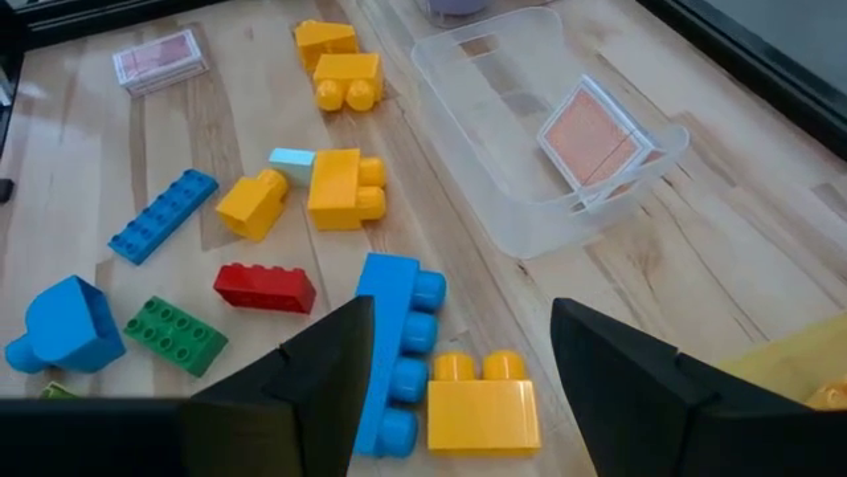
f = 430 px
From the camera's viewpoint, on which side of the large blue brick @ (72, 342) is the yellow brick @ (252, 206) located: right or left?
Right.

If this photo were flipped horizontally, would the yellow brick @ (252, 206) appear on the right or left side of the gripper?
Right.

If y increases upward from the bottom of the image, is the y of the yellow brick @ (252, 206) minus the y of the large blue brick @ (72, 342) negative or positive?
Positive.

